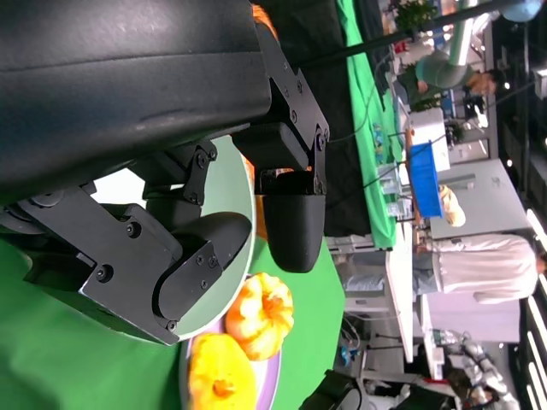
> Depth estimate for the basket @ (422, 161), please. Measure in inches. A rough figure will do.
Approximately 46 in
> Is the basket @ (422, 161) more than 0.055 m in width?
Yes
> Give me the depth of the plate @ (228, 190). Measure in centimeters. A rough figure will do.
Approximately 38 cm
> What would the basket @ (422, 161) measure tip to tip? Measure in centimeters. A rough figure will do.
Approximately 27 cm
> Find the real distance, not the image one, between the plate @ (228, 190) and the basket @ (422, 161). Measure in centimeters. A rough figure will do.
Approximately 98 cm
